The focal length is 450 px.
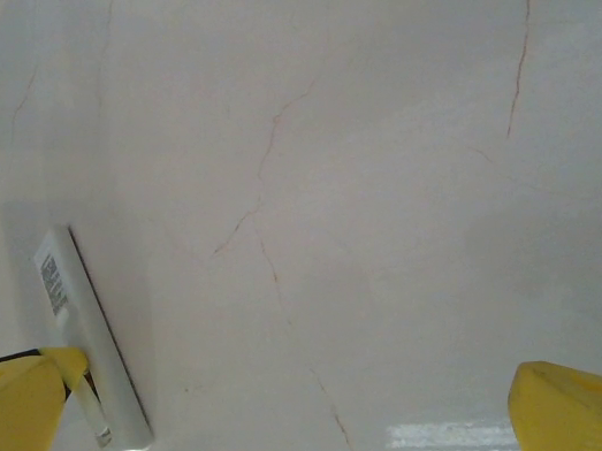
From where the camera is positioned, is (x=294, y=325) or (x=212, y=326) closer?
(x=294, y=325)

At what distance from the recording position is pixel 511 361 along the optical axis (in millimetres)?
161

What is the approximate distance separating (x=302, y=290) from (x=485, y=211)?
9.1 centimetres

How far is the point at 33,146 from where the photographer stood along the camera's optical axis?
37.9 centimetres

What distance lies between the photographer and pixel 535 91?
0.147 m

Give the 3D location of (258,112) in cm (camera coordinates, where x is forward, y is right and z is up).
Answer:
(21.9, -2.1, 5.5)

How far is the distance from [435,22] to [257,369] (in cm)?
18.2

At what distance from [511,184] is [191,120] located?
0.169m

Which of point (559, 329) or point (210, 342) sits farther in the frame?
point (210, 342)

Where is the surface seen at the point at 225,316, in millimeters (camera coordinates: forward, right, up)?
(249, -42, -51)

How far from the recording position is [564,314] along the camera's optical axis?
150 mm

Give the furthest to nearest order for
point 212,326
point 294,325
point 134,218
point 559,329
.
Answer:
point 134,218 → point 212,326 → point 294,325 → point 559,329

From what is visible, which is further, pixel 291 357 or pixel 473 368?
pixel 291 357

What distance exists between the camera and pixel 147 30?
265 mm

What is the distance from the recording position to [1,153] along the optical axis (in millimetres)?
428

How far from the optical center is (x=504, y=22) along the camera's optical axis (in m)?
0.150

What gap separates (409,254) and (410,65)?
0.073 metres

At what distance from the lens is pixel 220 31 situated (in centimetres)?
22.8

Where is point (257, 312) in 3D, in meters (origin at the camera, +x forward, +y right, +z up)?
(0.234, -0.023, -0.045)

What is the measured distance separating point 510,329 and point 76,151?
0.312 metres

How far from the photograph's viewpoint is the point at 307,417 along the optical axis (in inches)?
8.70

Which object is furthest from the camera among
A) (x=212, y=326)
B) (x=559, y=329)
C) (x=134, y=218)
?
(x=134, y=218)

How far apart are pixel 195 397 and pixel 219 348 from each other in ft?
0.145
